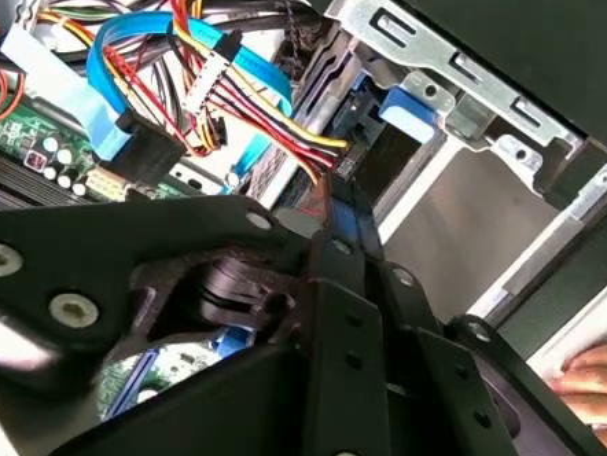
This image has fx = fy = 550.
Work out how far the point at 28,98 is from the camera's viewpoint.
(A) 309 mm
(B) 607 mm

(A) 309 mm

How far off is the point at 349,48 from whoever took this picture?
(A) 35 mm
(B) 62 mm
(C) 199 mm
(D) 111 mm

(C) 199 mm

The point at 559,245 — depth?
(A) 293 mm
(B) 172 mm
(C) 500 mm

(B) 172 mm

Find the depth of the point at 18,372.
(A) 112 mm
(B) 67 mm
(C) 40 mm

(B) 67 mm

